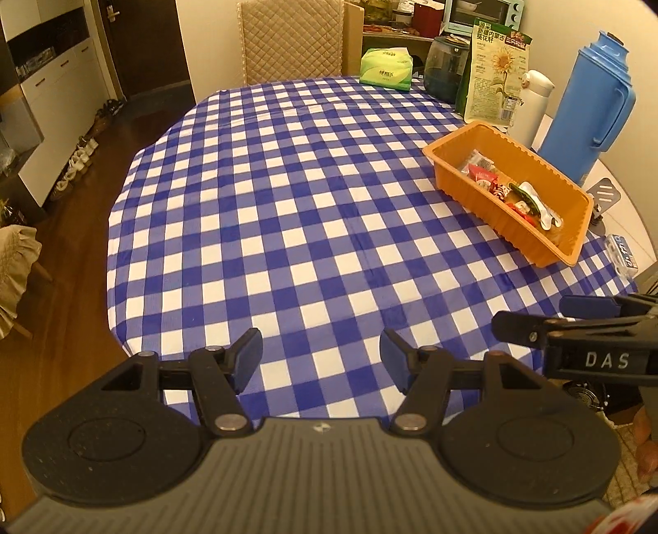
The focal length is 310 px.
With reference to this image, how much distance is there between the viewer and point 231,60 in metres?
1.240

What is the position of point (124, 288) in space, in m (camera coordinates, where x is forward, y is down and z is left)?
(0.354, 0.039, 0.266)

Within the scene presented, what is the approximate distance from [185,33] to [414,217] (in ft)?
4.774

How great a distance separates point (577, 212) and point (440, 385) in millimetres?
540

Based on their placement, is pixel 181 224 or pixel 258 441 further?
pixel 181 224

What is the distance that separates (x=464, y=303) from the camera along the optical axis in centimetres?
34.3

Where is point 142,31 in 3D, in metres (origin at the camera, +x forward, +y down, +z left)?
(1.949, -2.210, 1.726)

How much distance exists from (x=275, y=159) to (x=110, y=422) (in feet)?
1.629

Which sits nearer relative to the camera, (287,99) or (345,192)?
(345,192)

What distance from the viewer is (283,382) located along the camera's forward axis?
29.2cm

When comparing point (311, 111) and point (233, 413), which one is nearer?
point (233, 413)

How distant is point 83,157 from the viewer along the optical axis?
5.716 ft

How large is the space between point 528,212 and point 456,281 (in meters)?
0.224

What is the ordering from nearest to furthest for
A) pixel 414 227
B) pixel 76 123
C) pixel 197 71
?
pixel 414 227, pixel 197 71, pixel 76 123

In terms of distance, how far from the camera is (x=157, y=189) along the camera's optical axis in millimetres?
460

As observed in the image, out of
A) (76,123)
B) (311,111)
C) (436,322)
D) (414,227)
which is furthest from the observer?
(76,123)

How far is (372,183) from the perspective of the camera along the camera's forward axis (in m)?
0.464

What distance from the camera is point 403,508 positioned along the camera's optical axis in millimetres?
36

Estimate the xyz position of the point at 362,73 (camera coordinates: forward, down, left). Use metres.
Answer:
(0.685, -0.484, -0.108)

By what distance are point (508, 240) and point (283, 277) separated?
0.332m

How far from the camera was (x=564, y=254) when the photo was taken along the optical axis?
306 mm

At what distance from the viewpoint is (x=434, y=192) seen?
457mm

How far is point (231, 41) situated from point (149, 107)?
1712mm
